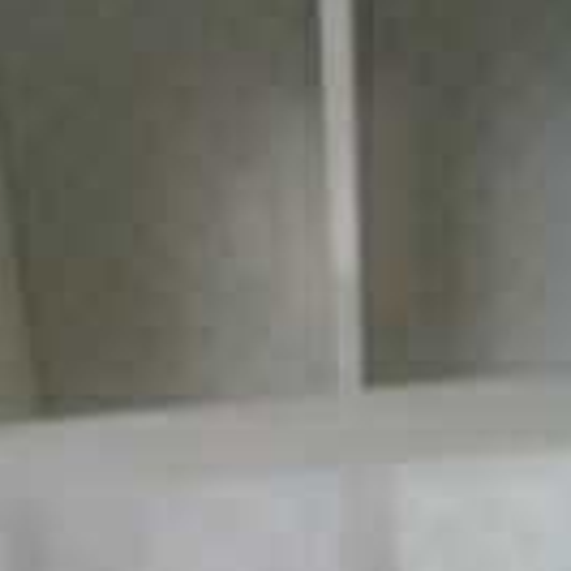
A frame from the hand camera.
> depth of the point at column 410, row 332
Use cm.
13.7 centimeters.
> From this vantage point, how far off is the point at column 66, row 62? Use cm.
12.9 centimeters.
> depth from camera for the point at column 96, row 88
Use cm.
13.0 centimeters.
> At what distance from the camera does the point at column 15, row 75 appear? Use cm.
13.1 centimeters.
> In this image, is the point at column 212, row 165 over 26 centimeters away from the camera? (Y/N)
N.
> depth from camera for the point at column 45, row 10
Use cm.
12.8 centimeters.
